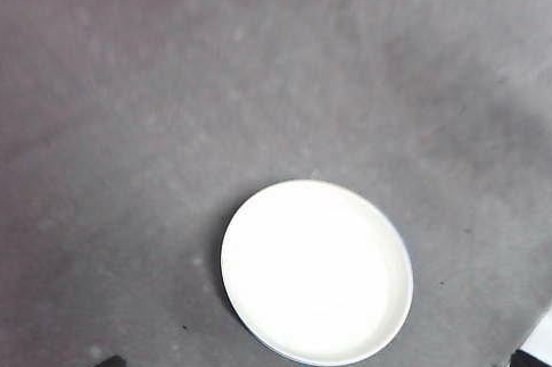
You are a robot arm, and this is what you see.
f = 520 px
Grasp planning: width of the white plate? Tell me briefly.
Just about 0.202 m.
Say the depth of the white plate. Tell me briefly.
The white plate sits about 0.551 m away.
